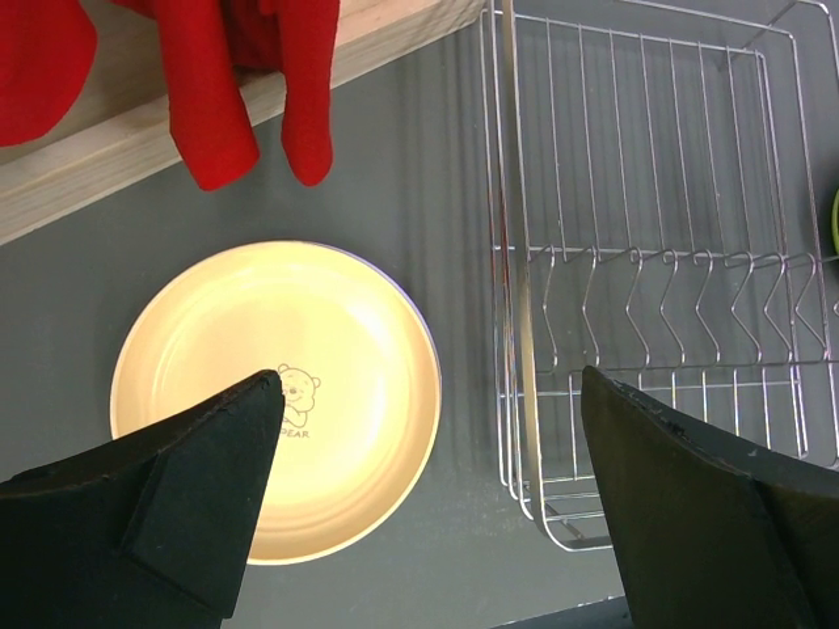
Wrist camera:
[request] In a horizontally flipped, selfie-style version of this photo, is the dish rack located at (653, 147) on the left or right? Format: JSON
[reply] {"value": "left"}
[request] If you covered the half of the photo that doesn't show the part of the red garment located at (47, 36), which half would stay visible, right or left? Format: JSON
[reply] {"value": "left"}
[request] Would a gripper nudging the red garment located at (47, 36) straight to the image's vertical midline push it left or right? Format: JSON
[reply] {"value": "right"}
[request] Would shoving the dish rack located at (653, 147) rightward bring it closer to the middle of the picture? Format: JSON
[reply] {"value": "no"}
